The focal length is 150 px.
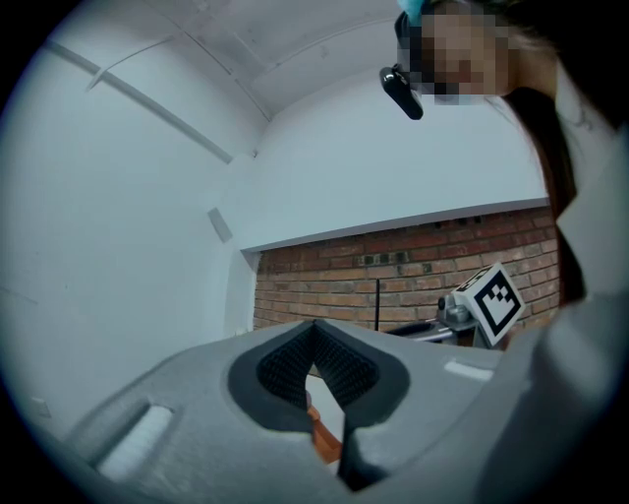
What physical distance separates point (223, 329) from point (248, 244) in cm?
52.3

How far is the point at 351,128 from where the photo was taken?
735 millimetres

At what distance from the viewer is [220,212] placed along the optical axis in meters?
0.822

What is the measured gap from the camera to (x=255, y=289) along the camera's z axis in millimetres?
953

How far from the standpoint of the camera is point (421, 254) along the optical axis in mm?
533

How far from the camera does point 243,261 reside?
3.000 feet

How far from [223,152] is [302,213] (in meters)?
0.876

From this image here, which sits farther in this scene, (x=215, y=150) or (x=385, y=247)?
(x=215, y=150)

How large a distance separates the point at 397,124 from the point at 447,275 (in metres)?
0.786

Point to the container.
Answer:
(321, 437)

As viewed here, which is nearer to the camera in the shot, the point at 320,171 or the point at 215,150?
the point at 320,171

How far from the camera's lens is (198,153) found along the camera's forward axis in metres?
0.781

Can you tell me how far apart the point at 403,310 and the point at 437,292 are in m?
0.153

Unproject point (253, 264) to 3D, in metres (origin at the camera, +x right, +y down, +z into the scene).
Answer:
(-0.418, 0.098, 0.977)

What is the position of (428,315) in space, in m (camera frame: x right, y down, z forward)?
(0.438, 0.251, 0.461)

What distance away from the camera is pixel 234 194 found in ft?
3.045

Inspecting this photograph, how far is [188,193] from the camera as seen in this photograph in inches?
28.89

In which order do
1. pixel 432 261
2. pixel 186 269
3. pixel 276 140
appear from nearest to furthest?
pixel 432 261 → pixel 186 269 → pixel 276 140
